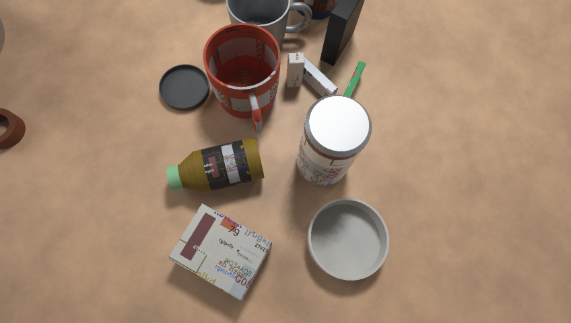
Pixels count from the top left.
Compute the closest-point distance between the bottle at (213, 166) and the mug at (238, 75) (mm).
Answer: 7 mm
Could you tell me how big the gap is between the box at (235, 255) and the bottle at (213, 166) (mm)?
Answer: 15 mm
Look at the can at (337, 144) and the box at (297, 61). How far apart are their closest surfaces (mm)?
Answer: 78 mm
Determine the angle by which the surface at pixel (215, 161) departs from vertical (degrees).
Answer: 89°
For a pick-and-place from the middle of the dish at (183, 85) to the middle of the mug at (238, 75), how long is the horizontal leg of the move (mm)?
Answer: 83 mm
